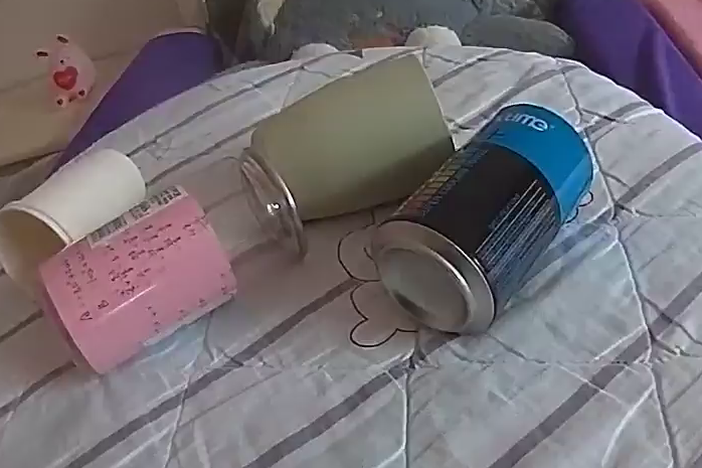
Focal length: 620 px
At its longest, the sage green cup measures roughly 10.6 centimeters.
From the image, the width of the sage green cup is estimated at 7.3 centimeters.
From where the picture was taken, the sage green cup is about 31.4 centimeters away.
